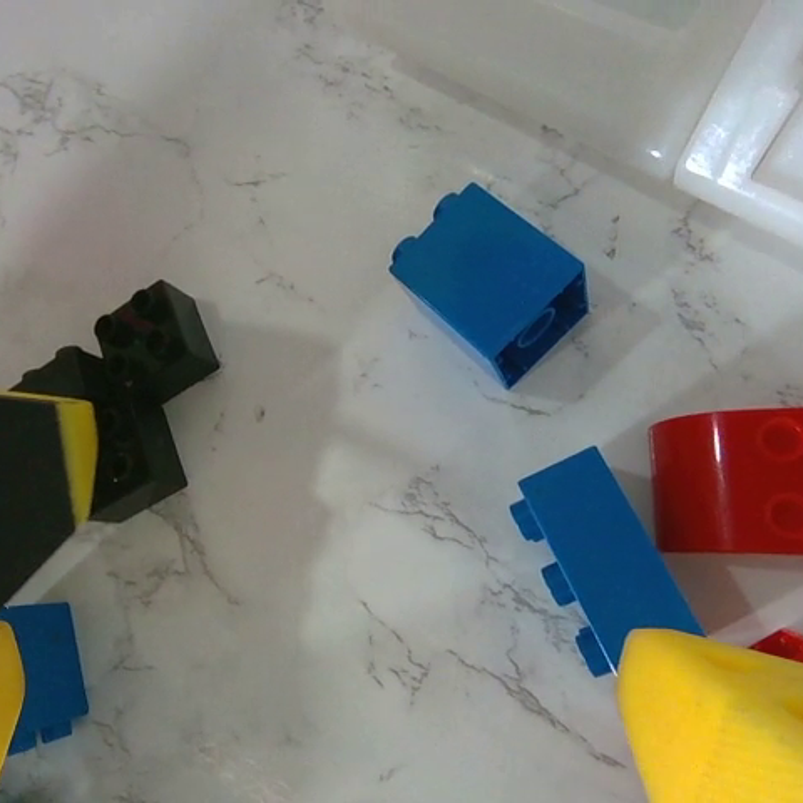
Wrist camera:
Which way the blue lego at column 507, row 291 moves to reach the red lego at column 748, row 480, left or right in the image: right.
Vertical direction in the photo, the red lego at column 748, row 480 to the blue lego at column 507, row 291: up.
